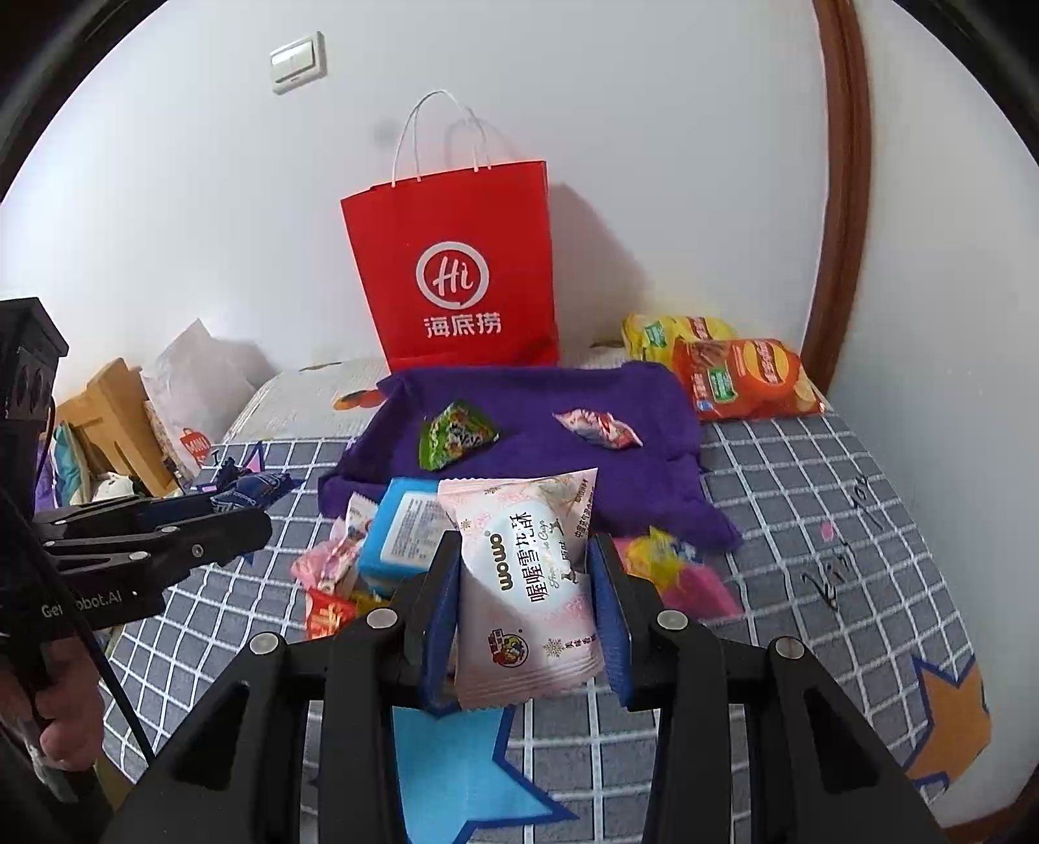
Question: Actual length of the small sweet at 460,429, please. Give it in m. Just the number.
Answer: 0.08

Question: what's the real distance the small sweet at 460,429 to the red bag at 452,253
Give it in m. Just the number.
Answer: 0.20

Question: How far away does the red bag sit from the point where this was shot? Give it in m. Just the number.
Answer: 0.40

